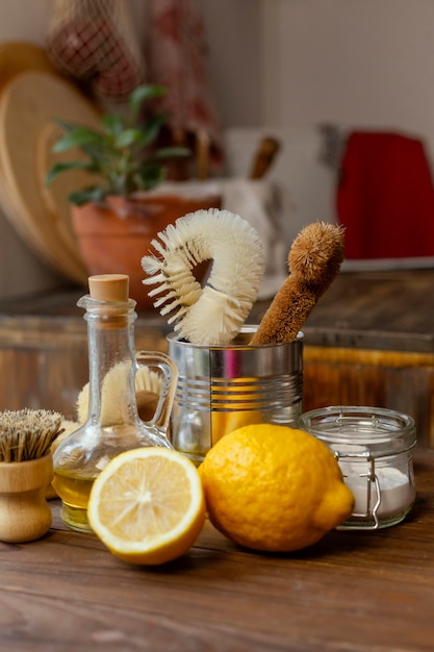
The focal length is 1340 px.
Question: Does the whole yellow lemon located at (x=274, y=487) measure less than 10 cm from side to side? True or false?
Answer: True.

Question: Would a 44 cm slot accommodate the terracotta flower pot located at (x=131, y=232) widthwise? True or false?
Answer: True.

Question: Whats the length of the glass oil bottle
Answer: Around 17.0 cm, longest side.

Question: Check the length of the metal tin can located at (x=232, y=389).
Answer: 9.8 cm or so.

